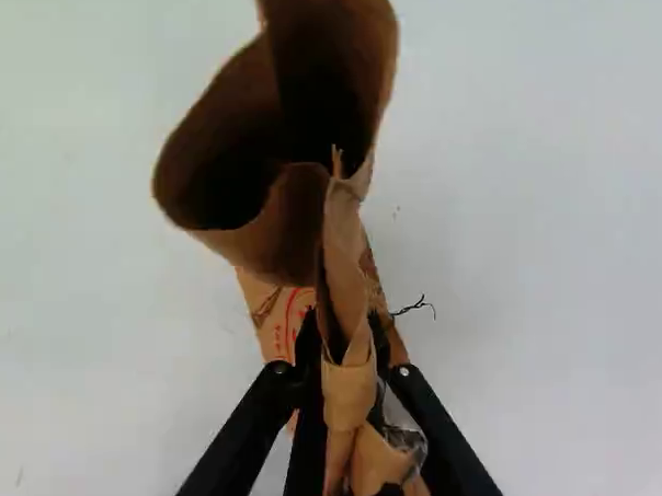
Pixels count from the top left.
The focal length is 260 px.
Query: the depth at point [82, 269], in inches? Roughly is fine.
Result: 16 inches
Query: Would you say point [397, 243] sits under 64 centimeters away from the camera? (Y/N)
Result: Y
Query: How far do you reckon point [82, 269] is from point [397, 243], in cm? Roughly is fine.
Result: 49 centimeters
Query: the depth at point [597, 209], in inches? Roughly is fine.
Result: 14 inches
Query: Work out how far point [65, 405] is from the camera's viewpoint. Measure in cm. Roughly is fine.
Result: 41 centimeters
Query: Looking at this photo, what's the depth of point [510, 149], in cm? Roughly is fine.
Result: 37 centimeters
